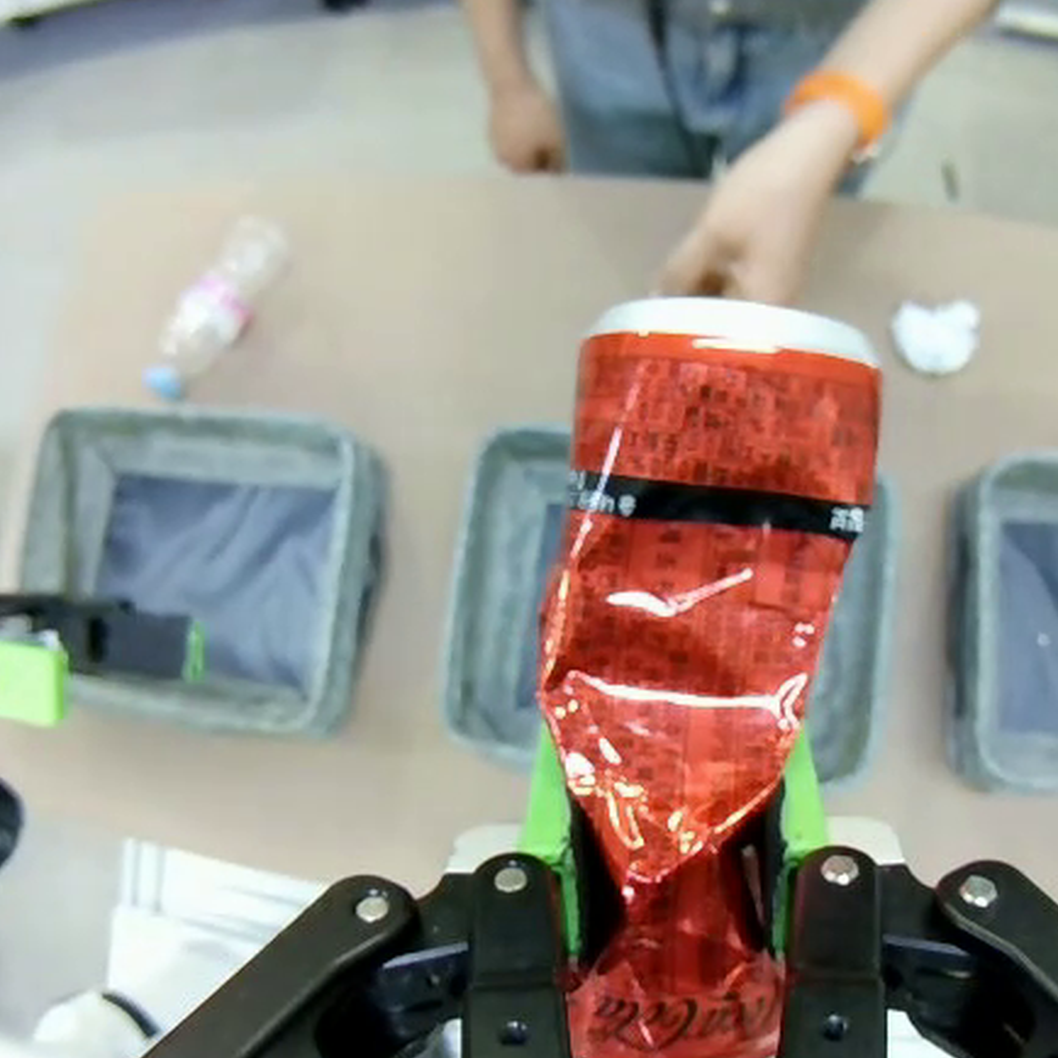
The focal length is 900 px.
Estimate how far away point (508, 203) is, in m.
0.725
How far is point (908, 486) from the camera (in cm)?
65.1
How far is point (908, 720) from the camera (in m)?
0.618
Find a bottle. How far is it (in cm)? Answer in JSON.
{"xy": [210, 315], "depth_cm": 68.2}
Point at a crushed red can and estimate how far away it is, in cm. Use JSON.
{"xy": [725, 432], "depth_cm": 12.9}
